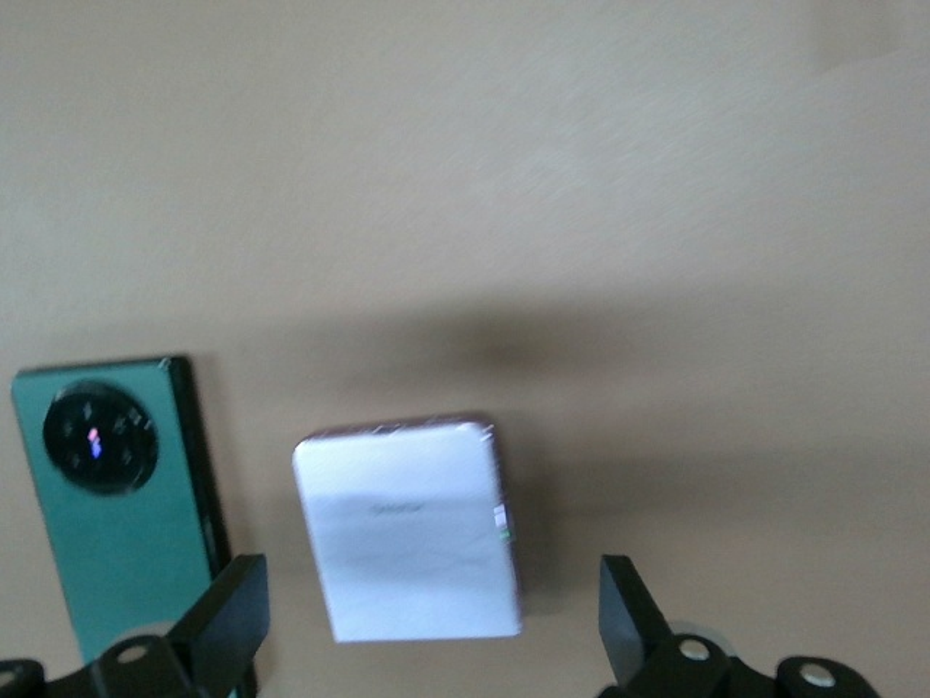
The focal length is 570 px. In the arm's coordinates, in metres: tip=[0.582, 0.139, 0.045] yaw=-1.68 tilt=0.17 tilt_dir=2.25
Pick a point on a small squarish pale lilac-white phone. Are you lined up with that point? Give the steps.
Small squarish pale lilac-white phone: pixel (406, 527)
Where the gripper would land: (453, 505)
Gap right in the picture ≈ -0.018 m
Gap up in the picture ≈ -0.009 m
Picture right, in the arm's axes = (cos(yaw), sin(yaw)) = (cos(-1.68), sin(-1.68)) = (-0.109, -0.994)
Picture up, in the arm's axes = (-sin(yaw), cos(yaw)) = (0.994, -0.109)
Move = gap right * picture right + gap up * picture up = -0.018 * (-0.109, -0.994) + (-0.009) * (0.994, -0.109) = (-0.007, 0.019) m
Target = tip + move = (0.582, 0.139) + (-0.007, 0.019) = (0.575, 0.158) m
Length of the move = sqrt((-0.007)^2 + 0.019^2) = 0.02025 m
Lined up (within 0.02 m)? 0.02025 >= 0.02, so no
